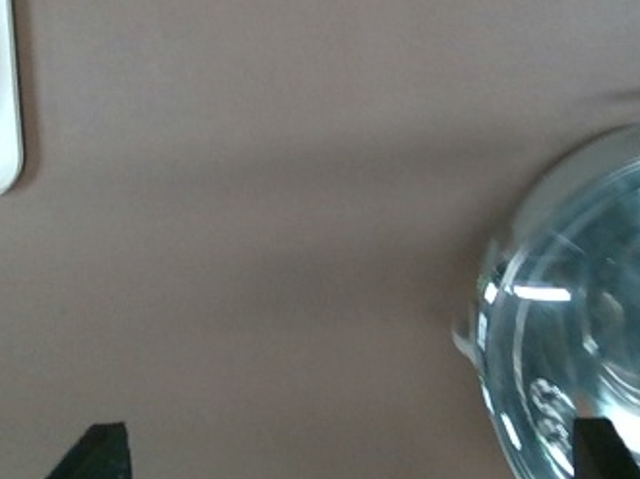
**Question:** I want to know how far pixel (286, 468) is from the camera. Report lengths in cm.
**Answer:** 61 cm.

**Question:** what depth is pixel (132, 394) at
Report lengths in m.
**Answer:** 0.64 m, roughly.

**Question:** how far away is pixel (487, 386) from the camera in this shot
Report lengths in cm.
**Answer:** Pixel (487, 386) sits about 43 cm away.

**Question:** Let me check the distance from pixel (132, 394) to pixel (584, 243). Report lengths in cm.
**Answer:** About 38 cm, straight-line.

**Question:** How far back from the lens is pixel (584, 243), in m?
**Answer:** 0.45 m or so.

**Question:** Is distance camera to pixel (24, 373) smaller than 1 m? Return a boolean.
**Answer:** True

